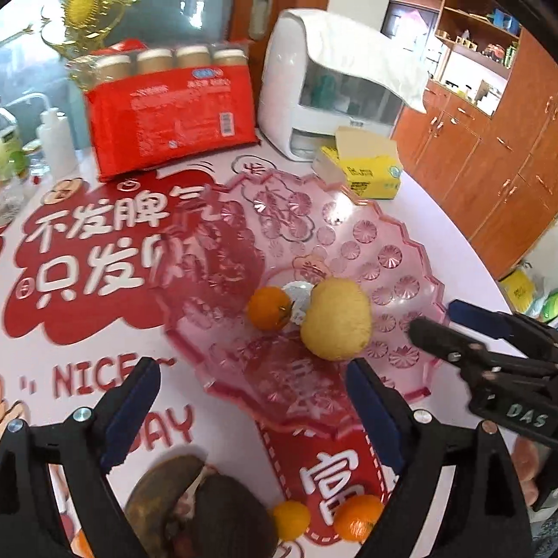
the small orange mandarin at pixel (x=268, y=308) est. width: 3.9 centimetres.
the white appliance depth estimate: 29.5 centimetres.
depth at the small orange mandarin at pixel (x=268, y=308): 22.4 centimetres.
